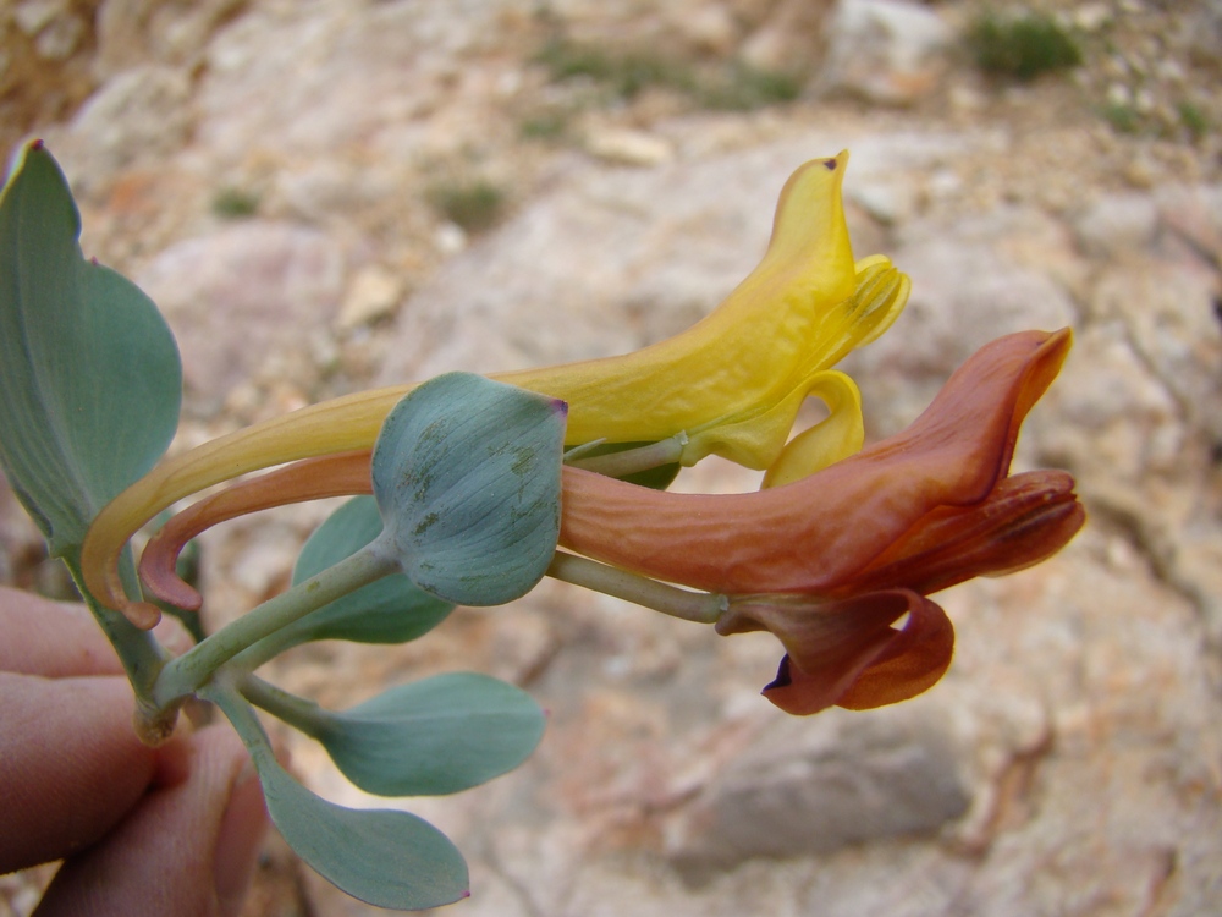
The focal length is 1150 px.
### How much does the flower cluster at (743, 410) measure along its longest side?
5.3 cm

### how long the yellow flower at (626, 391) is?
5.0 cm

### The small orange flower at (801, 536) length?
4.9 cm

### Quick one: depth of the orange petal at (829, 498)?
6.0 cm

